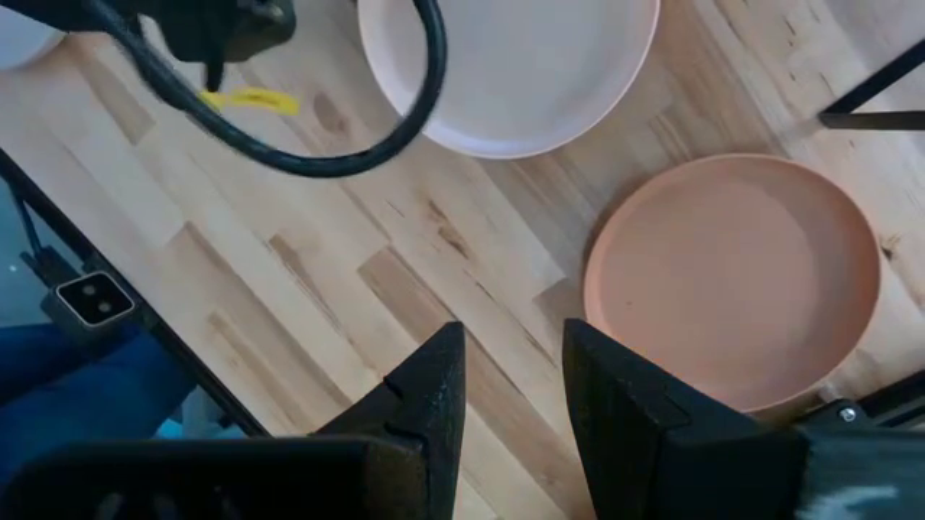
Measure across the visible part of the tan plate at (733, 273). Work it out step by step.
Physical size ≈ 18.1 cm
Edge pixels: (626, 201), (856, 340)
Size in the image = √((856 − 626)² + (340 − 201)²) = 269 px
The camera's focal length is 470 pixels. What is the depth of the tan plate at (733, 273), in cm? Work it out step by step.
Depth = focal length × physical size ÷ size in the image = 470 × 18.1 ÷ 269 = 31.6 cm
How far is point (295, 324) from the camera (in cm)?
40.4
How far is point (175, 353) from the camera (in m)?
0.43
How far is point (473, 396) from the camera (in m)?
0.40
